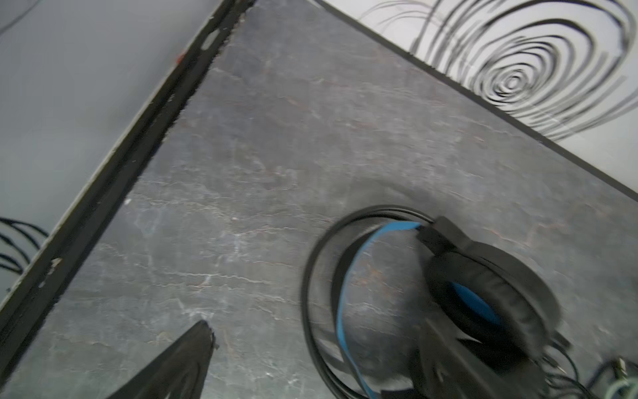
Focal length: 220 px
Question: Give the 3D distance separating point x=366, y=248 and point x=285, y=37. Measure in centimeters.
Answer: Somewhere around 27.2 cm.

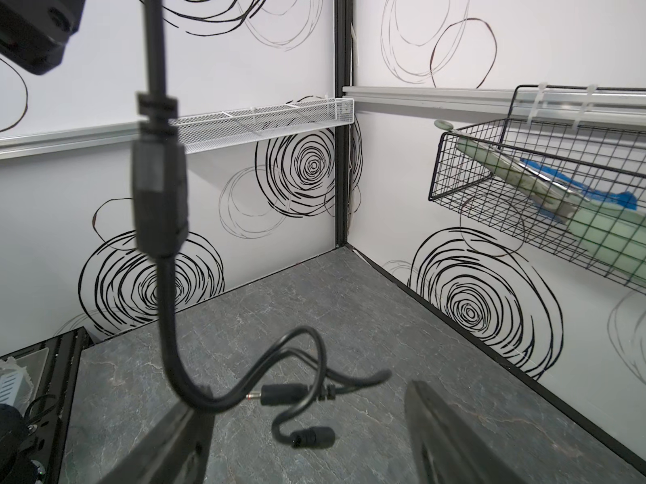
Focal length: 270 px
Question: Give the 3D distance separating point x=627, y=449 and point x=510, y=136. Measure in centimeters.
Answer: Somewhere around 47.0 cm.

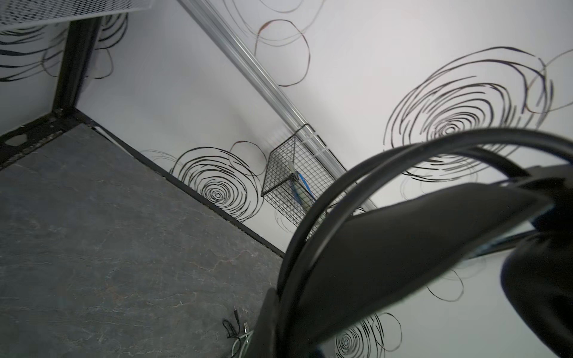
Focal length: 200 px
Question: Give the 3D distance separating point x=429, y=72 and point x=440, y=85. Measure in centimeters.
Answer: Somewhere around 4.0 cm.

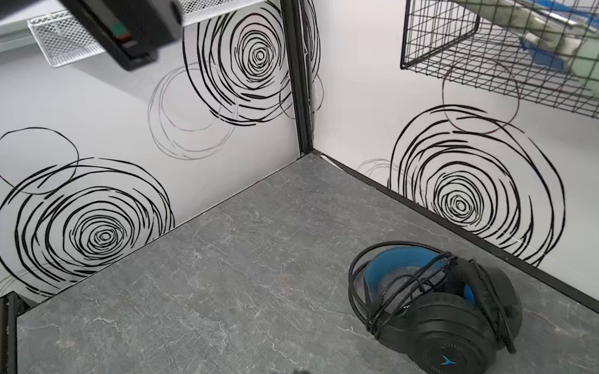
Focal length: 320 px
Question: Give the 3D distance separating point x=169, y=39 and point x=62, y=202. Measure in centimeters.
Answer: Somewhere around 63.7 cm.

